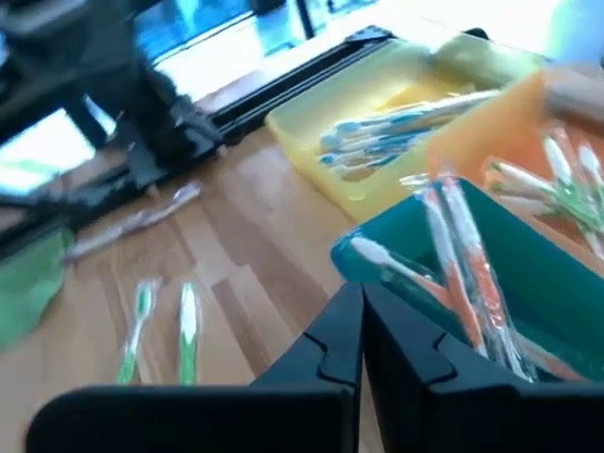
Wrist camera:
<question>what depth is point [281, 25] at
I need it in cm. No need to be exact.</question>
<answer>Its depth is about 321 cm.</answer>
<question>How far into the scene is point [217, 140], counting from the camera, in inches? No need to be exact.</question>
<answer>The depth is 22 in.</answer>
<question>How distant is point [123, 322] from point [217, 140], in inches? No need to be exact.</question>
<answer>roughly 10 in</answer>
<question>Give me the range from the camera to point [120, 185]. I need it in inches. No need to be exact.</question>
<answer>I'd estimate 22 in.</answer>
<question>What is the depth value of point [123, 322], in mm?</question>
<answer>That's 418 mm.</answer>
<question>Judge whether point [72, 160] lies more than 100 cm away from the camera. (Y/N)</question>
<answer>N</answer>
